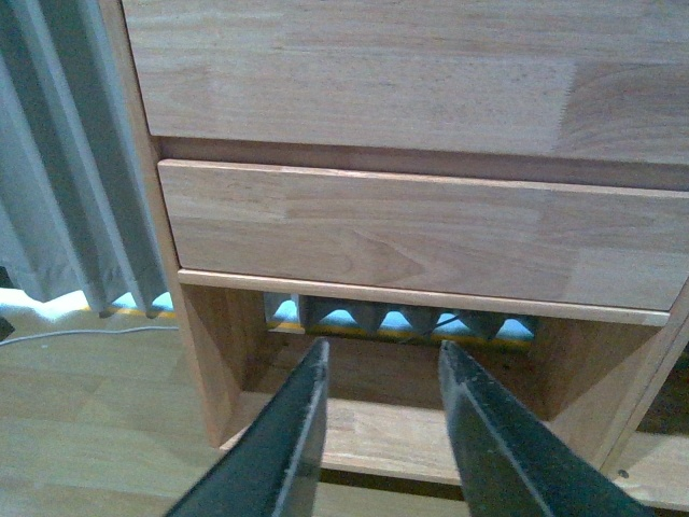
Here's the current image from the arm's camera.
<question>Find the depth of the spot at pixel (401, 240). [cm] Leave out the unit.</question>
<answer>44.1</answer>
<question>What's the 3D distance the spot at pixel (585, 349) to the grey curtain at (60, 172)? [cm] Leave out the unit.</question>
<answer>106.9</answer>
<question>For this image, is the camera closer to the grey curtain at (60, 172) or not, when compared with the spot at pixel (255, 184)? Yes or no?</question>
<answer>no</answer>
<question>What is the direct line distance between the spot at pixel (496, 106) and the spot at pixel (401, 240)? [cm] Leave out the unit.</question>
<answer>15.3</answer>
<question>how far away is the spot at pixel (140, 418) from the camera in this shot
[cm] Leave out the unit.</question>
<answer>87.0</answer>
